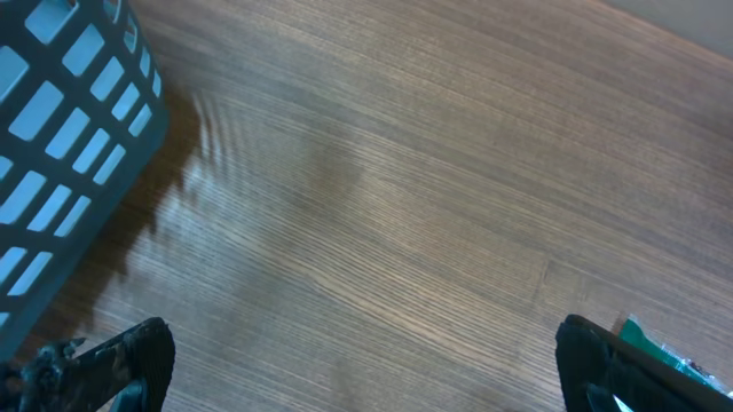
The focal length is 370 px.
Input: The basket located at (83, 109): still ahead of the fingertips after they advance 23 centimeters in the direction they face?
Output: no
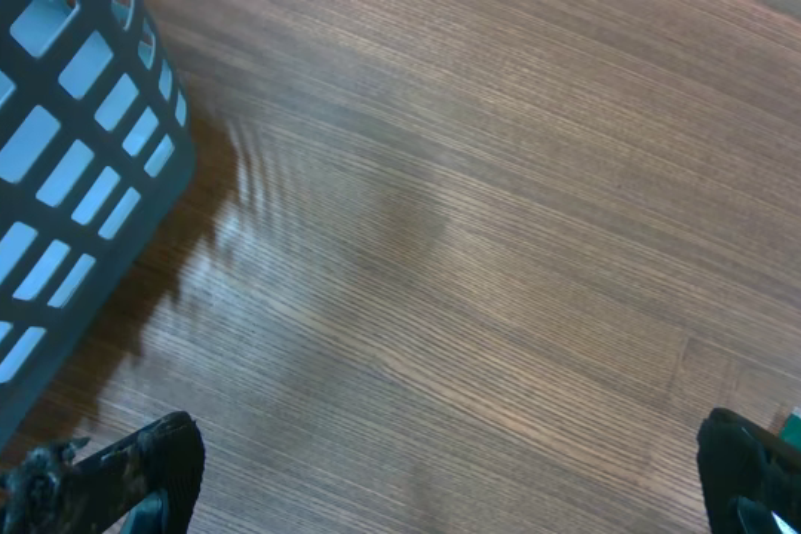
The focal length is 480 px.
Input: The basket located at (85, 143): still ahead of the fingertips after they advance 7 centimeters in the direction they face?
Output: yes
